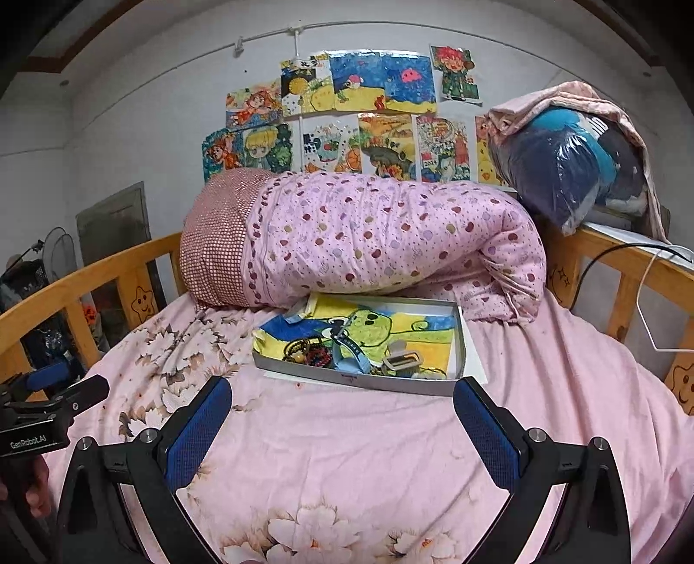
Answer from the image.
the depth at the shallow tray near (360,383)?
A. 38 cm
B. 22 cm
A.
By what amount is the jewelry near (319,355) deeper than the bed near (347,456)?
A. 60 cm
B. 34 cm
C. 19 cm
C.
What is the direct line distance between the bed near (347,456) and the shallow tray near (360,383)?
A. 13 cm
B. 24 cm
A.
